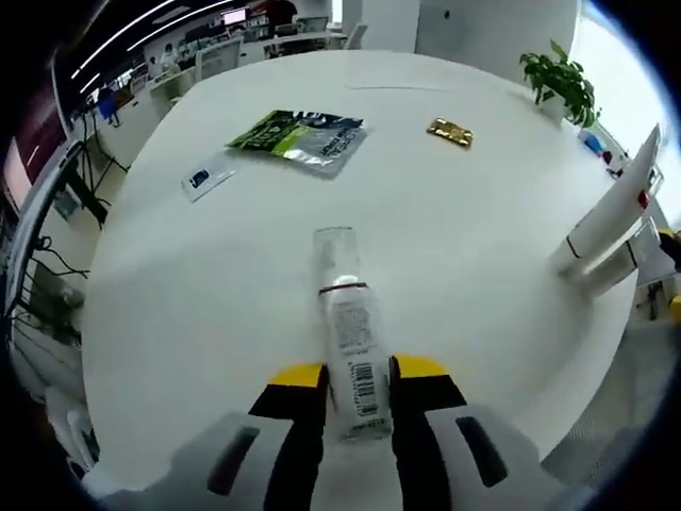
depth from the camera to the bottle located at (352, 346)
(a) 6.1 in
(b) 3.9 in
(b) 3.9 in
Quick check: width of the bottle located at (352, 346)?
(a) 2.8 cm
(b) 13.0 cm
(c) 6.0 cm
(a) 2.8 cm
